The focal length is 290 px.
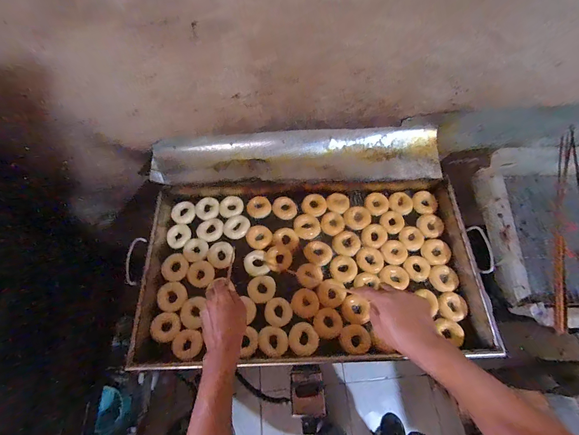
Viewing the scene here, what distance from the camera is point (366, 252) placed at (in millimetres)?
803

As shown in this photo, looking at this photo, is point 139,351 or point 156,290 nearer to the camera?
point 139,351

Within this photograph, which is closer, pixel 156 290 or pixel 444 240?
pixel 156 290

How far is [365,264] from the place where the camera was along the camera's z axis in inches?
31.11

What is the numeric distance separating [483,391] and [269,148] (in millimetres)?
698

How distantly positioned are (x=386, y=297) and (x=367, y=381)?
1.120m

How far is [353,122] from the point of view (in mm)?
803

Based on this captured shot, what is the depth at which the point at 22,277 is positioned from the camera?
57.6 centimetres

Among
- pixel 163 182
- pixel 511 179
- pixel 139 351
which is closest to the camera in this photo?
pixel 139 351

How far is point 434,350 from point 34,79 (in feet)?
2.862

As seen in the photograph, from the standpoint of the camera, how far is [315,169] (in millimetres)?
852

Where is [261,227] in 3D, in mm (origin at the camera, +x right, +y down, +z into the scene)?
(-81, 29, 828)

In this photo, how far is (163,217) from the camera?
0.827 meters

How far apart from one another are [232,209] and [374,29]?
0.579 m

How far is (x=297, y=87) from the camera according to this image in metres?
0.693

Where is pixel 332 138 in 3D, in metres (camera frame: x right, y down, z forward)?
(0.125, -0.228, 0.824)

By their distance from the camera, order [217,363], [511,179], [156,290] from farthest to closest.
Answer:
1. [511,179]
2. [156,290]
3. [217,363]

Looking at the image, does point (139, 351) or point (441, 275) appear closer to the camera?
point (139, 351)

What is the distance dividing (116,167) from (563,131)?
48.79 inches

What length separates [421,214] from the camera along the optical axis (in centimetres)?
85.0

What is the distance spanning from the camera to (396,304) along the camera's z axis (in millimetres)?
464

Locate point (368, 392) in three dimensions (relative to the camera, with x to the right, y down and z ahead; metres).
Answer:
(0.373, 0.823, 1.349)

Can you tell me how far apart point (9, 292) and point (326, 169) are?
77.3cm
